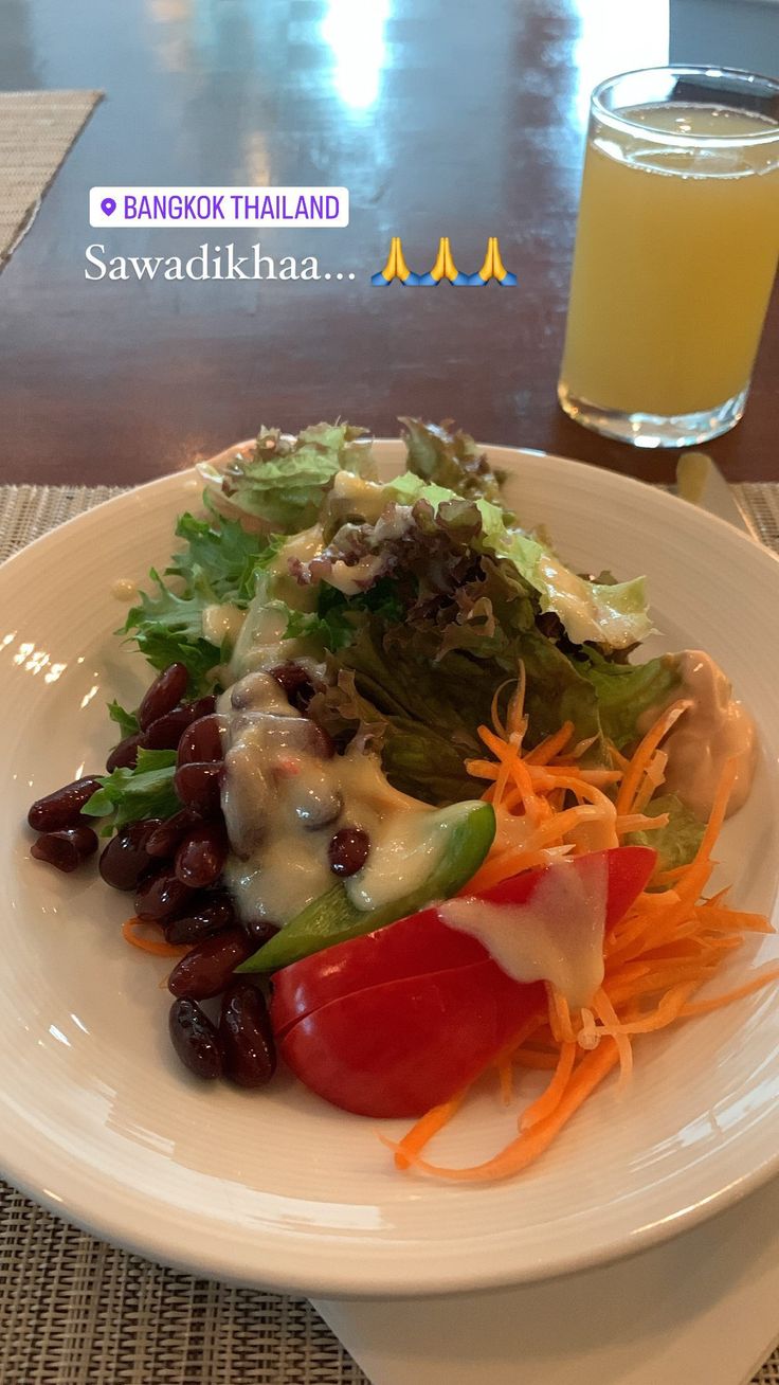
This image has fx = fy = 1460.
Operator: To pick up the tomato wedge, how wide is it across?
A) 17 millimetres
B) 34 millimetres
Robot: B
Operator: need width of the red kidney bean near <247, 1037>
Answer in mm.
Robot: 10 millimetres.
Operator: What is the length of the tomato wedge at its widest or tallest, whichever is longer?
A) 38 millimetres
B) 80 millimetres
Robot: B
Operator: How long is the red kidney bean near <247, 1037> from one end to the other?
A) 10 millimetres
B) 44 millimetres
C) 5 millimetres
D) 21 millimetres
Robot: D
